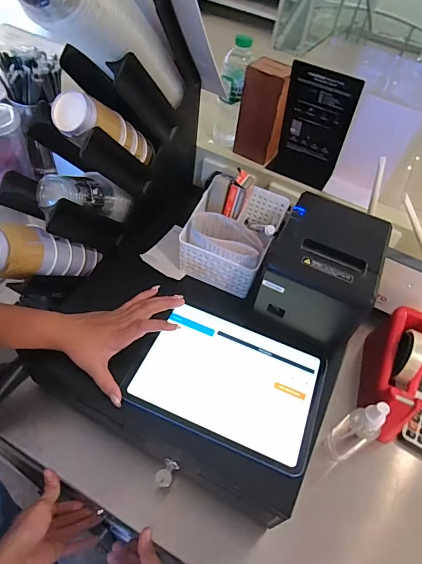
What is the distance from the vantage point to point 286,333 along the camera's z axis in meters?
0.568

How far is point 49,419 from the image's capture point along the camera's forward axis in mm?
578

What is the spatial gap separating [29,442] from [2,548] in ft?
0.499

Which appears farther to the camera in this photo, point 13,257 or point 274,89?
point 274,89

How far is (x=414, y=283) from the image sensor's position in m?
0.654

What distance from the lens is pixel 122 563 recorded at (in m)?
0.513

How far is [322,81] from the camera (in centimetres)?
62.9

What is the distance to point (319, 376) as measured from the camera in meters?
0.530

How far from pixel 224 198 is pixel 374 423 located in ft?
1.268

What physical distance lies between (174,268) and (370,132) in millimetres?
414

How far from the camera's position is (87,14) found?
16.82 inches

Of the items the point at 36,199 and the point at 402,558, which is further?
the point at 402,558

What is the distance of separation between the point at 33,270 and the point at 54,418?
0.756 feet

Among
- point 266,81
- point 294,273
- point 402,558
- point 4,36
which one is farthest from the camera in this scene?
point 402,558

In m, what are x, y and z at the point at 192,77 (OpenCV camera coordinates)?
(-0.032, -0.360, 0.669)

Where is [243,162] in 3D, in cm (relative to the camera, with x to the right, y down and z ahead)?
(6.7, -24.3, 76.9)

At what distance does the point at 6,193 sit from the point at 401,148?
636mm

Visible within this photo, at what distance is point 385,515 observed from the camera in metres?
1.149

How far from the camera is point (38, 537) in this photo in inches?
17.92

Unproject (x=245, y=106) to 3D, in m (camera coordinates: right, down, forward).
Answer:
(0.064, -0.327, 0.706)

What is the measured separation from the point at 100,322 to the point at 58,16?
0.357m

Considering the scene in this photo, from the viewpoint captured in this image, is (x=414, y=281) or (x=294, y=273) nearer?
(x=294, y=273)

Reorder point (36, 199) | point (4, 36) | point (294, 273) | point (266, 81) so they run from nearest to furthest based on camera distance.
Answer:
point (294, 273) < point (36, 199) < point (266, 81) < point (4, 36)
